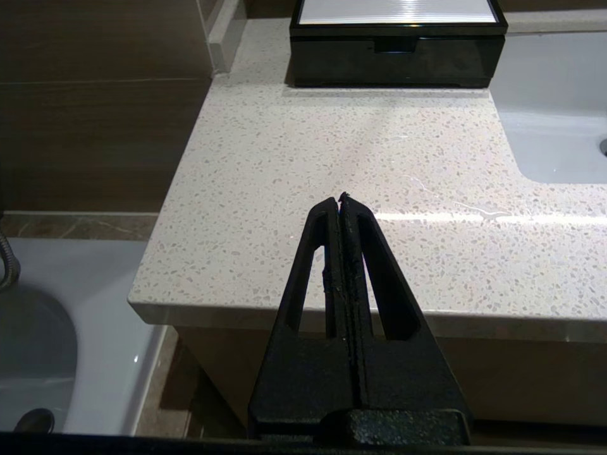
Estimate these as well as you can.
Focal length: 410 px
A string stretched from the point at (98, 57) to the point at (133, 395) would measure 40.5 cm.
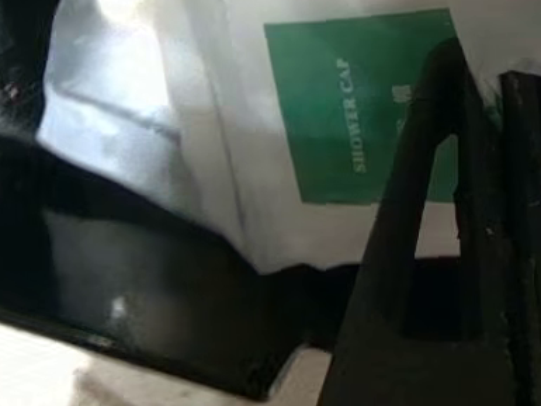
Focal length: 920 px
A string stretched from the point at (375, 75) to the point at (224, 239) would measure 5.2 cm.
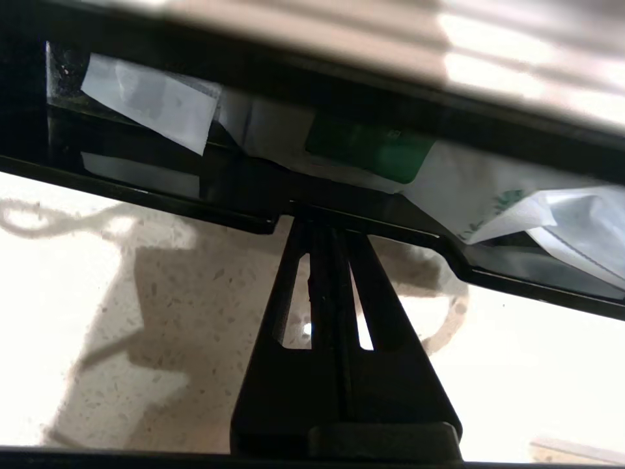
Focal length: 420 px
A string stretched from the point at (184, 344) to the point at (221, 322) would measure 2.1 cm.
